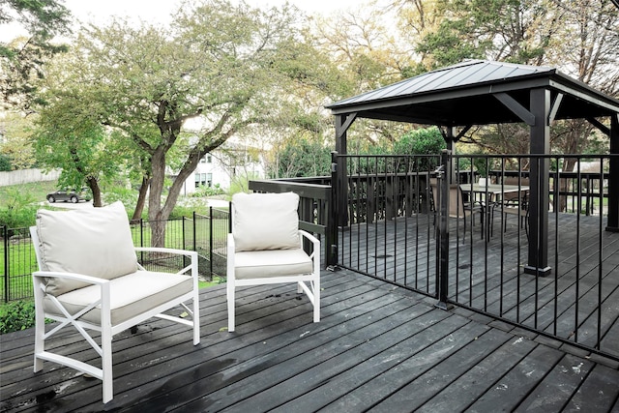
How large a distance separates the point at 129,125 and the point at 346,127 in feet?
28.2

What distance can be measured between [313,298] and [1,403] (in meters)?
1.88

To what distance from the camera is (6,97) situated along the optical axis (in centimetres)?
1088

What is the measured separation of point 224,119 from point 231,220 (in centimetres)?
922

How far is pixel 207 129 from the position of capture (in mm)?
13078

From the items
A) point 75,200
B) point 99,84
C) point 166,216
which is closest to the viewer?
point 99,84

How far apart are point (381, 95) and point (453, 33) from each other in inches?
380

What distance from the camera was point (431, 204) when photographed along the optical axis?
9.31 metres

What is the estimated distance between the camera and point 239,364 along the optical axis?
232 centimetres

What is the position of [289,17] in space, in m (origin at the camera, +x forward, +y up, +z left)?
(12.37, 5.93, 0.62)

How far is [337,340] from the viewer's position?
2615mm

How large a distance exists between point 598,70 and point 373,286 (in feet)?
42.2

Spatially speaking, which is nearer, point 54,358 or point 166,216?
point 54,358

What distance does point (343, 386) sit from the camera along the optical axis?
207 centimetres

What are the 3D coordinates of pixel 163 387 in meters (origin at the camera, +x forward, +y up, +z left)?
(2.07, -0.95, 0.77)

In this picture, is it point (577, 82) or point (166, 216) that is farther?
point (166, 216)

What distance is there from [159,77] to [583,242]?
9848mm

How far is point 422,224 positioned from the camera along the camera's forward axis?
23.4 ft

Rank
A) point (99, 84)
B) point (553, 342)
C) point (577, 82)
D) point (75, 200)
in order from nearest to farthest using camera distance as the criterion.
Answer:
point (553, 342) → point (577, 82) → point (99, 84) → point (75, 200)

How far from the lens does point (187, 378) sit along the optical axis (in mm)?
2158

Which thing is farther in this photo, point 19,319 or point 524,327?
point 19,319

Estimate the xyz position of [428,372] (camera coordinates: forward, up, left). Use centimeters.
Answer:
(221, -93, -67)

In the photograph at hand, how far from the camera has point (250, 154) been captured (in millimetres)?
12750
